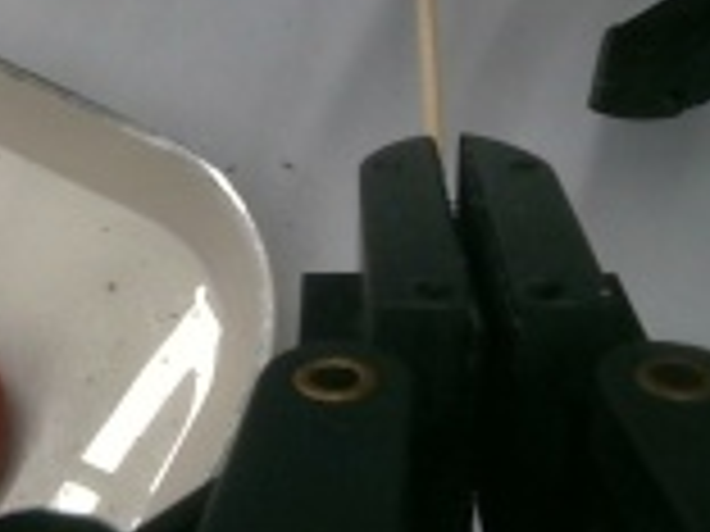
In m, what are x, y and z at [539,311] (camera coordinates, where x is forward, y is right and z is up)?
(0.075, 0.014, -0.003)

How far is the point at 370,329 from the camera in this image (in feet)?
0.26

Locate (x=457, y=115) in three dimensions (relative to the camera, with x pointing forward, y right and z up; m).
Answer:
(0.170, 0.018, 0.026)

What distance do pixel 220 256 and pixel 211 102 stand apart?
0.104ft

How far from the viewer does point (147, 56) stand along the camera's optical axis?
17.1cm

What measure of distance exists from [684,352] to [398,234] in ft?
0.08

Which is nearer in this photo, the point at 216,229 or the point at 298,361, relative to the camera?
the point at 298,361

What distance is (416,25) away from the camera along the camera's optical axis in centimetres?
17.4

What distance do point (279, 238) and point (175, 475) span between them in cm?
4.0

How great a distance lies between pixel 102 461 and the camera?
149mm

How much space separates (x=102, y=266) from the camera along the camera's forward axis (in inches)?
6.18

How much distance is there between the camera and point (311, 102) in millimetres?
169

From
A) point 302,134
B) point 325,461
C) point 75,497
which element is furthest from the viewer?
point 302,134

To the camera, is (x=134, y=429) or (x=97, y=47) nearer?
(x=134, y=429)

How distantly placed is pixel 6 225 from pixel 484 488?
10.3cm

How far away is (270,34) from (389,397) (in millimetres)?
118

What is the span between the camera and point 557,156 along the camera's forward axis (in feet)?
0.55

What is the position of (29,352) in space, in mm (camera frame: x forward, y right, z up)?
(153, -50, -13)

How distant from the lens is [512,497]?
7.9cm

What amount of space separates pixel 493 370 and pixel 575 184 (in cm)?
9.2

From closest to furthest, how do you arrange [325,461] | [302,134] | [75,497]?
[325,461], [75,497], [302,134]

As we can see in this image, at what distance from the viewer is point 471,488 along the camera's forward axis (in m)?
0.08

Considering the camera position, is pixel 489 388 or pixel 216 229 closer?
pixel 489 388
